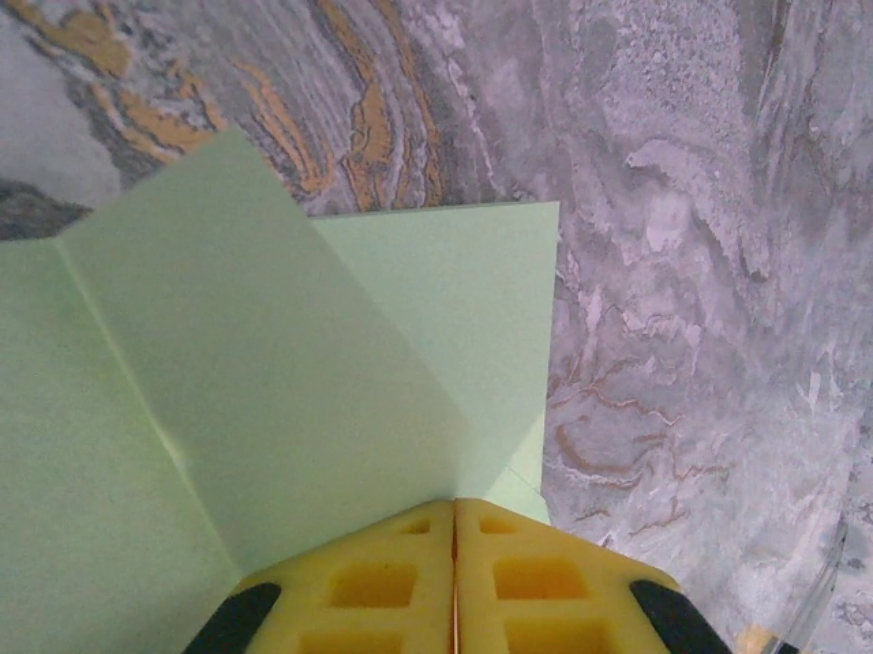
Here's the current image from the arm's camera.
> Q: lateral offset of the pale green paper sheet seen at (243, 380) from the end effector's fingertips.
Left by 25mm
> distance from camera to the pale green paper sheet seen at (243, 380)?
Approx. 63mm
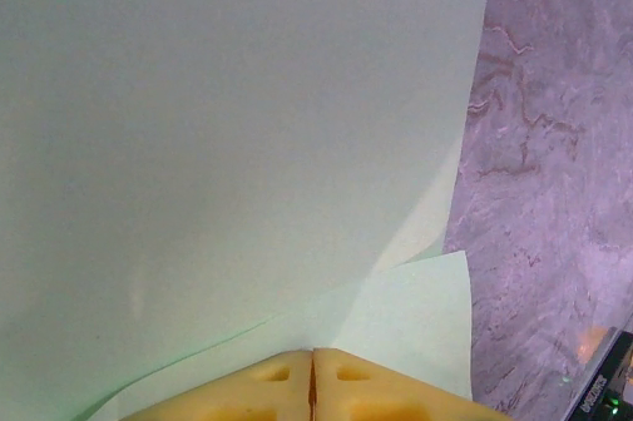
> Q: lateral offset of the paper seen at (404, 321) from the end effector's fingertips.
Right by 23mm
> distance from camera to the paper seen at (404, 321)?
Approx. 117mm
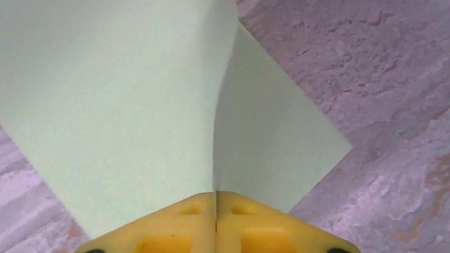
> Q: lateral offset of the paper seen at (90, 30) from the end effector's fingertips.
Left by 51mm
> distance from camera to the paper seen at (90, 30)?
Approx. 146mm
